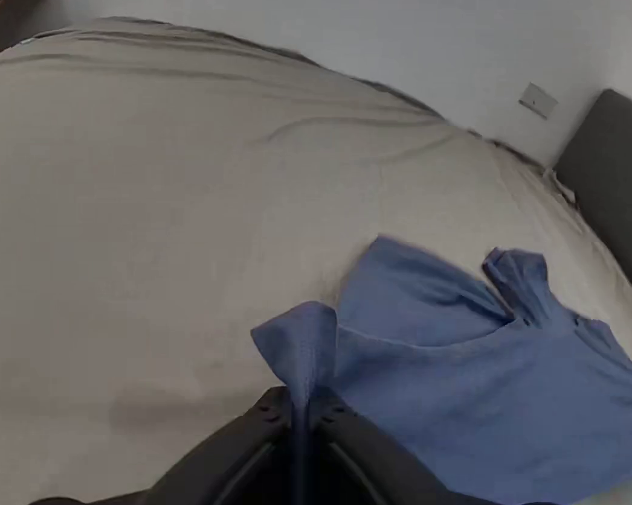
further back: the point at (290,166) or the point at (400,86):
point at (400,86)
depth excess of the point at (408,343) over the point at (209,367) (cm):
6.1
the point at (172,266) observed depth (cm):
32.3
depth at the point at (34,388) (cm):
19.1
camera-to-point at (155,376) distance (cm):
24.3
